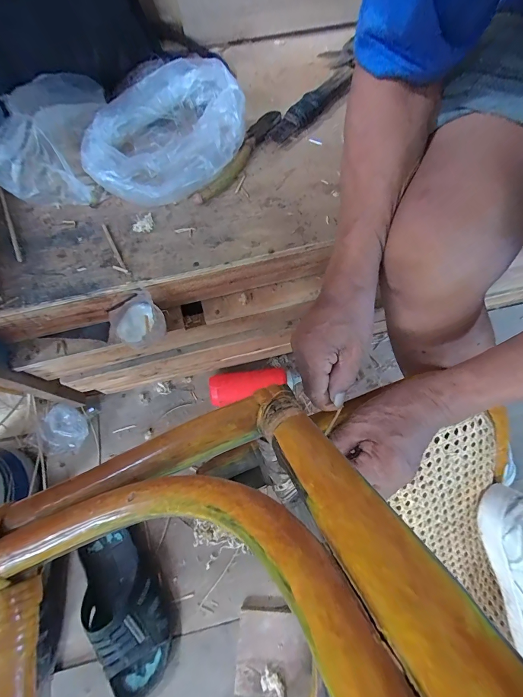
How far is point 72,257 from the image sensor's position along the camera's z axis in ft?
1.090

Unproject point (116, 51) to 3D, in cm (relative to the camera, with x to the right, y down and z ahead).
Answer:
(-26.1, -53.3, 56.2)

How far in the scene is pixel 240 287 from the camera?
0.386 metres

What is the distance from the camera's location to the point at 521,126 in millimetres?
262

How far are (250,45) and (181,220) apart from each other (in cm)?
33.0

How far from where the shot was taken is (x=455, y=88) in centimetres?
28.4

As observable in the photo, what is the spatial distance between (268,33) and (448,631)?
657 millimetres

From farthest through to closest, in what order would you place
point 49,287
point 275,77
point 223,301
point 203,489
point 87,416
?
point 87,416 > point 275,77 > point 223,301 > point 49,287 > point 203,489

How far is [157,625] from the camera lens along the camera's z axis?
1.480 ft

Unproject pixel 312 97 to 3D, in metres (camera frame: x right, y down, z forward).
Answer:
(0.065, -0.320, 0.400)

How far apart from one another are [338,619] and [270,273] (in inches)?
12.84

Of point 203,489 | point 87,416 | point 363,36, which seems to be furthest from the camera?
point 87,416

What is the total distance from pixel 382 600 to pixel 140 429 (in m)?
0.529

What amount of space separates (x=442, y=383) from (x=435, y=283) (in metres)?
0.086

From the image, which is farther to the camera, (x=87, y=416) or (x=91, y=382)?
(x=87, y=416)

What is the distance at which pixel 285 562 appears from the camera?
4.97 inches

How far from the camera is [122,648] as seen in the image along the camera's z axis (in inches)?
16.65

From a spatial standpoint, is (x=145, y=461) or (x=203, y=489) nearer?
(x=203, y=489)

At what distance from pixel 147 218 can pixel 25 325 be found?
0.578ft

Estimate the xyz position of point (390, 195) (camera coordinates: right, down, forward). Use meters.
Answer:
(0.113, -0.134, 0.275)

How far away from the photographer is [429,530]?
0.379m

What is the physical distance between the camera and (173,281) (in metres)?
0.340

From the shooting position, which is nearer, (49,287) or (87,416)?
(49,287)
